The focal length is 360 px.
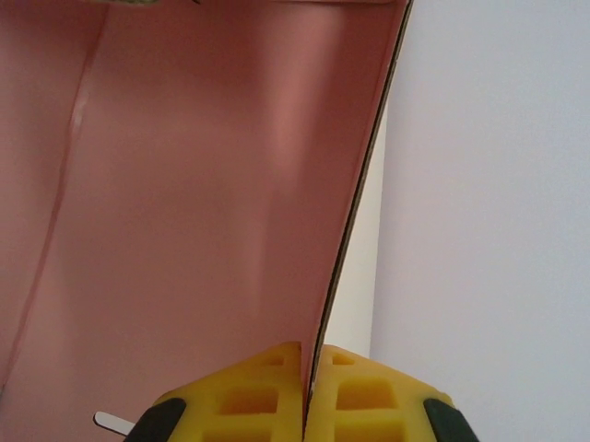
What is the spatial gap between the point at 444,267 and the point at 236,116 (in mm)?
384

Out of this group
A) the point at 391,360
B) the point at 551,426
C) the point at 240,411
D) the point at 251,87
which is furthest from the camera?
the point at 391,360

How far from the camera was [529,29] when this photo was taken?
324 mm

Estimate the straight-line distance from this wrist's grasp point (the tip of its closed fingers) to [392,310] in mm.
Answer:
448

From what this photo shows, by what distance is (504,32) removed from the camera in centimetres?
33.5

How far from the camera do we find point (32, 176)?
12.9cm

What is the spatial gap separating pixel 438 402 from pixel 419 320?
1.526 ft

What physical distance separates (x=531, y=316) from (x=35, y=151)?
0.477 metres

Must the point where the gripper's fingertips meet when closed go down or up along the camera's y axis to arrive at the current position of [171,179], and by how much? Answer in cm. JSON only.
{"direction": "up", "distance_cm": 5.2}

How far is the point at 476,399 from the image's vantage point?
1.587 ft

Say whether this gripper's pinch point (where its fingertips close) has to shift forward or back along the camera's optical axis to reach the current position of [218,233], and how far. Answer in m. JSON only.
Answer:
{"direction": "forward", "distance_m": 0.045}

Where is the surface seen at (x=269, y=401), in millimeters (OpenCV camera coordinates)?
(-5, 35, 69)

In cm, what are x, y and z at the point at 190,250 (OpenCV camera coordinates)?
(-4.1, 1.2, 13.9)

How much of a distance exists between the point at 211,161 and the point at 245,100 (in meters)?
0.027

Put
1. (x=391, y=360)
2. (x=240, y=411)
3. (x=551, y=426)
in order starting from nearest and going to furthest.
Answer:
(x=240, y=411) → (x=551, y=426) → (x=391, y=360)

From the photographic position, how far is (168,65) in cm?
13.8

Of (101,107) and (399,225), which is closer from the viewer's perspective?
(101,107)

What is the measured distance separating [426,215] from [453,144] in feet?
0.298

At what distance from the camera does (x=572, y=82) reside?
320 mm

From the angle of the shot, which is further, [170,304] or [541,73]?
[541,73]

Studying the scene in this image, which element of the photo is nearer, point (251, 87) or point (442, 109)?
point (251, 87)

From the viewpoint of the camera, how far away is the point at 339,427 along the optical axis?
0.057 meters

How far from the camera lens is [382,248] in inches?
19.14

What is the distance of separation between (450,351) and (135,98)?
1.608 ft

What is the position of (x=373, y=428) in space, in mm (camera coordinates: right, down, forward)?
(13, 34, 58)

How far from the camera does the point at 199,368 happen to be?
13.7 centimetres

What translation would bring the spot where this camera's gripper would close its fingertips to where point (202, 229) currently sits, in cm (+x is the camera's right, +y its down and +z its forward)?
(-3.7, -3.2, 4.5)
